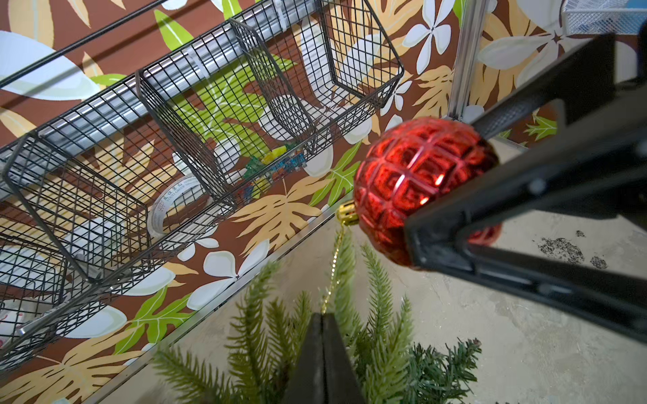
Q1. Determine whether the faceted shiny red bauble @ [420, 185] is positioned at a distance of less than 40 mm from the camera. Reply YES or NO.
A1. NO

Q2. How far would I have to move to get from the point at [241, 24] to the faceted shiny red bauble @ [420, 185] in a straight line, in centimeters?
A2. Roughly 27.0 cm

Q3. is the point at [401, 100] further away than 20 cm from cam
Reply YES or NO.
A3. YES

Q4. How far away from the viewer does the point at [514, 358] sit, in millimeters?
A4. Roughly 328 mm

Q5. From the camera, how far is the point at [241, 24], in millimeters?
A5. Roughly 242 mm

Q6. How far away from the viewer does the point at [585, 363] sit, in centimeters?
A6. Roughly 30.5 cm

